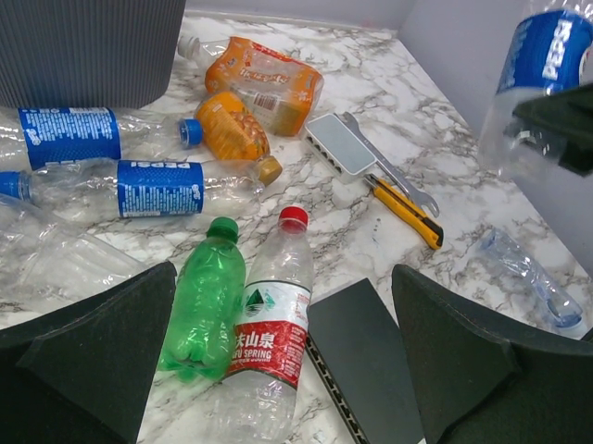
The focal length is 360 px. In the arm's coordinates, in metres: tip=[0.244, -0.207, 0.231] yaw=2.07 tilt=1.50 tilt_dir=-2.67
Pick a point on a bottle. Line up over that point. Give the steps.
Bottle: at (198, 347)
Going straight down, the gripper lands at: (209, 367)
Offset right in the image ≈ -0.011 m
Offset up in the image ≈ 0.011 m
Image right, in the arm's axes = (cos(yaw), sin(yaw)) = (cos(2.07), sin(2.07)) = (-0.479, 0.878)
Image up, in the arm's axes = (-sin(yaw), cos(yaw)) = (-0.878, -0.479)
Move = offset right * image right + offset up * image up = -0.011 * (-0.479, 0.878) + 0.011 * (-0.878, -0.479) = (-0.004, -0.015) m
New position = tip + move = (0.244, -0.207) + (-0.004, -0.015) = (0.240, -0.222) m
Length of the move = sqrt((-0.004)^2 + (-0.015)^2) = 0.016 m
Already lined up (within 0.02 m)? 0.016 < 0.02, so yes
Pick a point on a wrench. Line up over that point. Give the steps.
Wrench: at (422, 199)
Going straight down, the gripper lands at: (209, 367)
Offset right in the image ≈ 0.290 m
Offset up in the image ≈ 0.281 m
Image right, in the arm's axes = (cos(yaw), sin(yaw)) = (cos(2.07), sin(2.07)) = (-0.479, 0.878)
Image up, in the arm's axes = (-sin(yaw), cos(yaw)) = (-0.878, -0.479)
Move = offset right * image right + offset up * image up = 0.290 * (-0.479, 0.878) + 0.281 * (-0.878, -0.479) = (-0.386, 0.120) m
New position = tip + move = (0.244, -0.207) + (-0.386, 0.120) = (-0.142, -0.087) m
Length of the move = sqrt((-0.386)^2 + 0.120^2) = 0.404 m
Already lined up (within 0.02 m)? 0.404 >= 0.02, so no
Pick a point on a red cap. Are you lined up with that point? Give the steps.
Red cap: at (297, 213)
Going straight down, the gripper lands at: (209, 367)
Offset right in the image ≈ 0.072 m
Offset up in the image ≈ 0.168 m
Image right, in the arm's axes = (cos(yaw), sin(yaw)) = (cos(2.07), sin(2.07)) = (-0.479, 0.878)
Image up, in the arm's axes = (-sin(yaw), cos(yaw)) = (-0.878, -0.479)
Move = offset right * image right + offset up * image up = 0.072 * (-0.479, 0.878) + 0.168 * (-0.878, -0.479) = (-0.182, -0.017) m
New position = tip + move = (0.244, -0.207) + (-0.182, -0.017) = (0.062, -0.224) m
Length of the move = sqrt((-0.182)^2 + (-0.017)^2) = 0.183 m
Lined up (within 0.02 m)? 0.183 >= 0.02, so no
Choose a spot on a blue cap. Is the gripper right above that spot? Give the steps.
Blue cap: at (190, 127)
Going straight down, the gripper lands at: (209, 367)
Offset right in the image ≈ -0.057 m
Offset up in the image ≈ 0.258 m
Image right, in the arm's axes = (cos(yaw), sin(yaw)) = (cos(2.07), sin(2.07)) = (-0.479, 0.878)
Image up, in the arm's axes = (-sin(yaw), cos(yaw)) = (-0.878, -0.479)
Move = offset right * image right + offset up * image up = -0.057 * (-0.479, 0.878) + 0.258 * (-0.878, -0.479) = (-0.199, -0.174) m
New position = tip + move = (0.244, -0.207) + (-0.199, -0.174) = (0.045, -0.381) m
Length of the move = sqrt((-0.199)^2 + (-0.174)^2) = 0.264 m
Lined up (within 0.02 m)? 0.264 >= 0.02, so no
